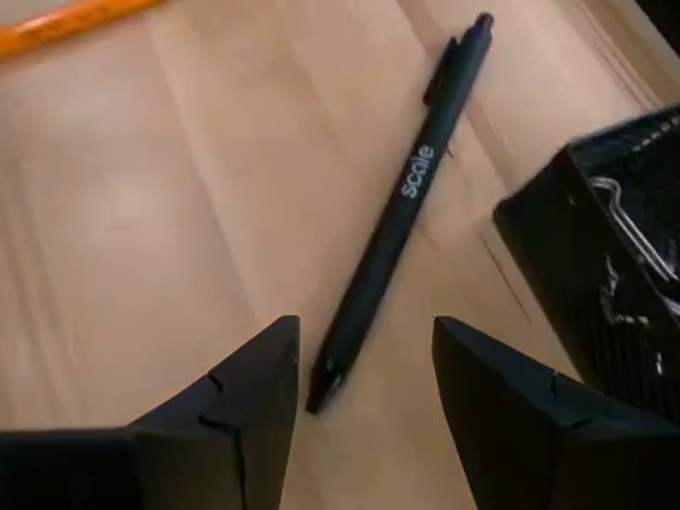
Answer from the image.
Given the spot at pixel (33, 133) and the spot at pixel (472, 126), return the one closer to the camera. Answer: spot at pixel (33, 133)
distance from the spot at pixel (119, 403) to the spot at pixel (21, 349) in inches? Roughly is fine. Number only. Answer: 1
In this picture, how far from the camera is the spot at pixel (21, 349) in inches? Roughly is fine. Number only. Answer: 4
